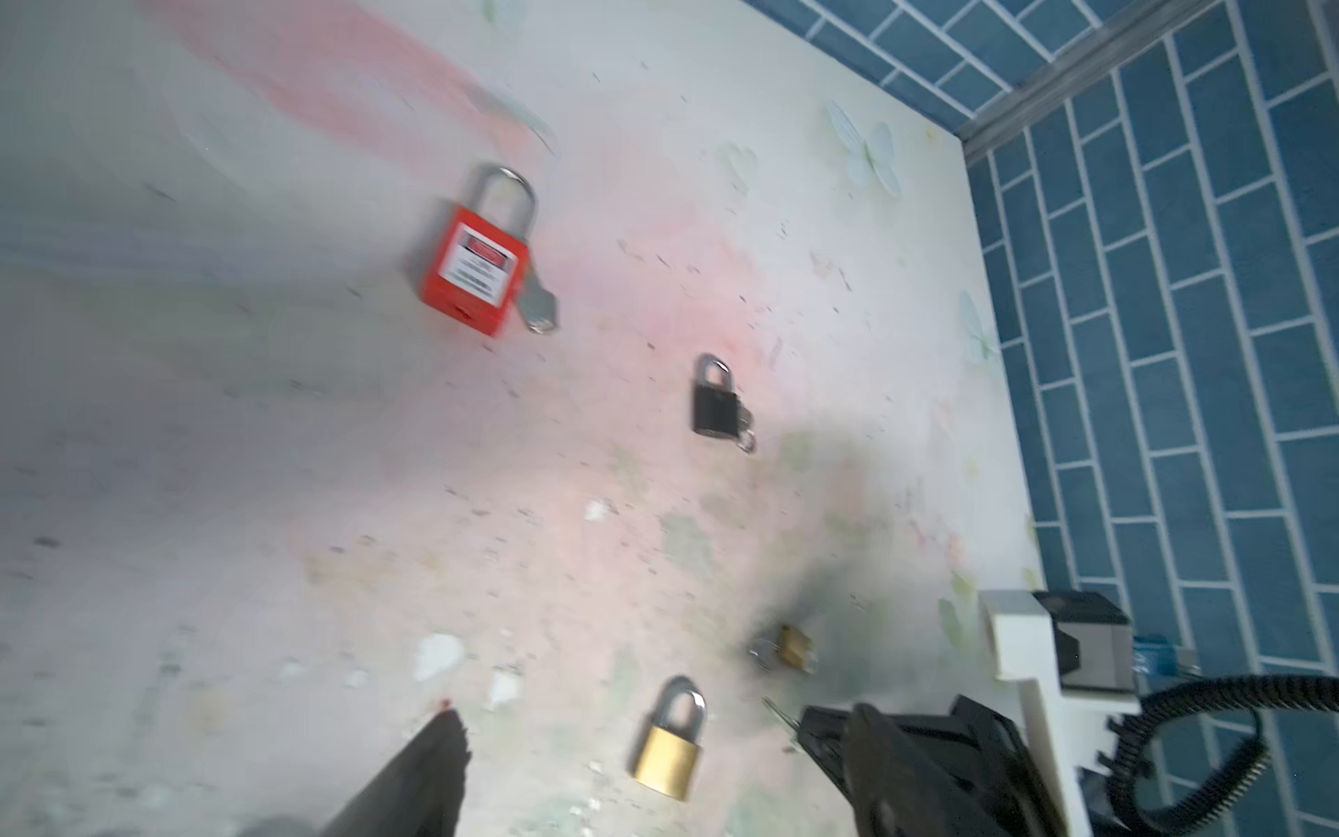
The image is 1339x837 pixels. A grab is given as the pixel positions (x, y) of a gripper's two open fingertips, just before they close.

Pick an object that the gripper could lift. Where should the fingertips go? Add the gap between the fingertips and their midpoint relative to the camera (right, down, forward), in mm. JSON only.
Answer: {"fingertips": [[644, 811], [679, 711]], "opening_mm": 48, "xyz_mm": [6, 156, 260]}

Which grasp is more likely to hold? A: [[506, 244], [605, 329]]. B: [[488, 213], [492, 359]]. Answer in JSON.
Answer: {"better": "B", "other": "finger_hits_object"}

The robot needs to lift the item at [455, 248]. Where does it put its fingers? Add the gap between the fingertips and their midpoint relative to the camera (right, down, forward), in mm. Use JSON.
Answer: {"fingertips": [[416, 248], [531, 309]], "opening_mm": 61, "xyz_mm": [-92, -86, 246]}

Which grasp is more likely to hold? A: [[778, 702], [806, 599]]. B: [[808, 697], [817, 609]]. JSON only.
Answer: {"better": "A", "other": "slips"}

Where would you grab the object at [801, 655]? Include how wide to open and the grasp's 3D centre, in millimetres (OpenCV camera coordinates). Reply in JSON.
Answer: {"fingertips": [[784, 681], [803, 619]], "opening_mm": 41, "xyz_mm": [97, 122, 320]}

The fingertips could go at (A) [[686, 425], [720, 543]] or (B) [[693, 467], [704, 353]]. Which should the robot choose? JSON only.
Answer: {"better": "B", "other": "slips"}

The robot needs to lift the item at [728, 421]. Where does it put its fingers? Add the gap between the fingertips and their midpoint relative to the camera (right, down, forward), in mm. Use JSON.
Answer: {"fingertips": [[716, 453], [719, 377]], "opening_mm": 51, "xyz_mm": [45, -26, 317]}

